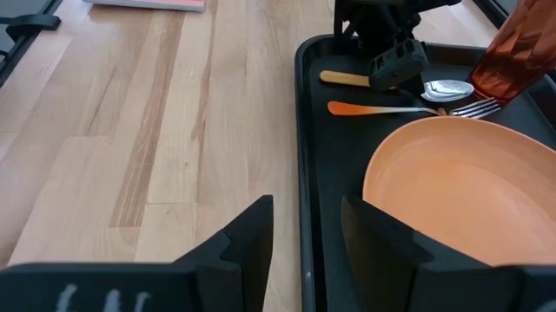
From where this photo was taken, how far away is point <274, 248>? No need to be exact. 24 cm
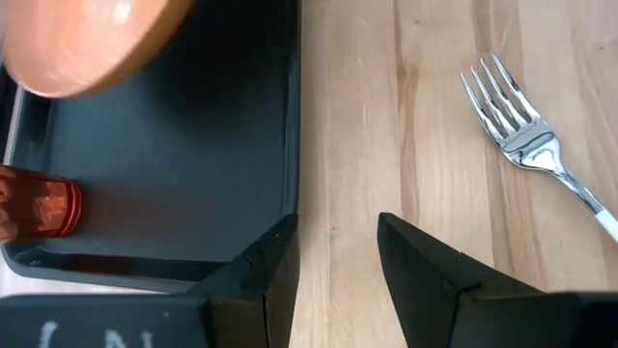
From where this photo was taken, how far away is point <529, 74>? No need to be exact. 18 cm
